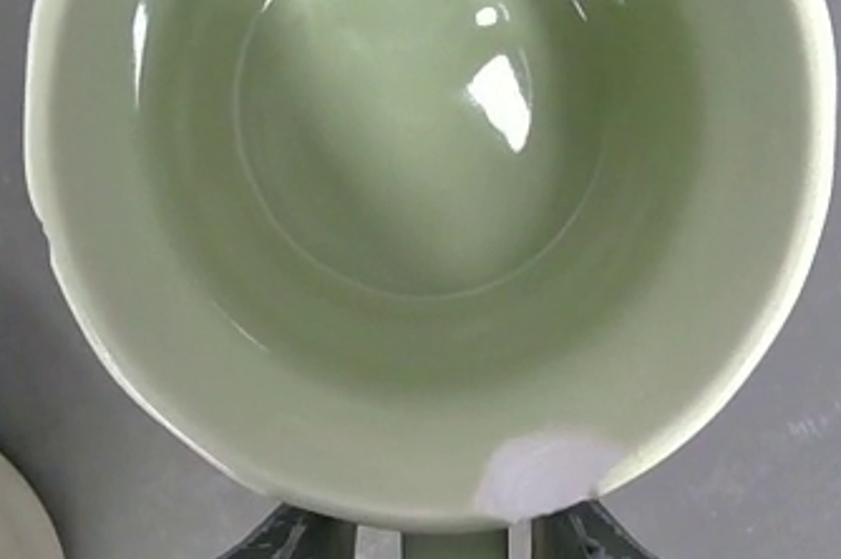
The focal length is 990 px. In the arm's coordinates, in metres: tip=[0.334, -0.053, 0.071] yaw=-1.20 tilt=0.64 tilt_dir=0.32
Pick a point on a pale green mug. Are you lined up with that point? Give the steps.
Pale green mug: at (431, 79)
Where the gripper would land, going straight down: (443, 487)
Error right in the image ~ -0.002 m
Error up in the image ~ 0.060 m
Image right, in the arm's axes = (cos(yaw), sin(yaw)) = (cos(-1.20), sin(-1.20)) = (0.362, -0.932)
Image up, in the arm's axes = (-sin(yaw), cos(yaw)) = (0.932, 0.362)
Move = error right * image right + error up * image up = -0.002 * (0.362, -0.932) + 0.060 * (0.932, 0.362) = (0.055, 0.024) m
New position = tip + move = (0.334, -0.053) + (0.055, 0.024) = (0.389, -0.029) m
Length of the move = sqrt(0.055**2 + 0.024**2) = 0.060 m
Lined up (within 0.02 m)? 0.060 >= 0.02, so no
